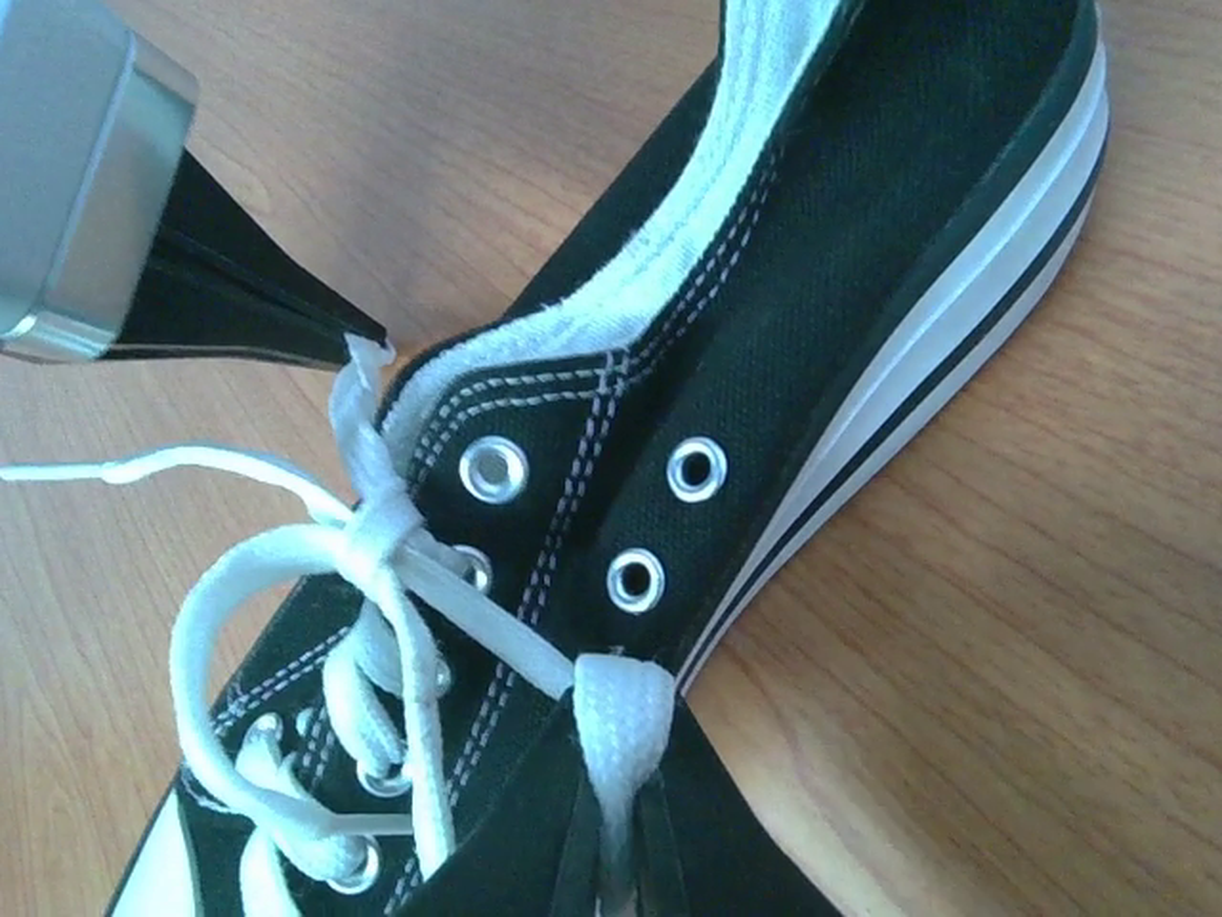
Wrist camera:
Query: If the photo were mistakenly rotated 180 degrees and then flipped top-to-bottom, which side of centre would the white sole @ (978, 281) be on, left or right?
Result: Left.
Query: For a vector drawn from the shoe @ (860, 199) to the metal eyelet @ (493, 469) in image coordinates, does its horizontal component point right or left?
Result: Left.
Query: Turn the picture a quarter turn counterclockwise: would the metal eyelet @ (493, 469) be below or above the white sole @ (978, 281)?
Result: Below.
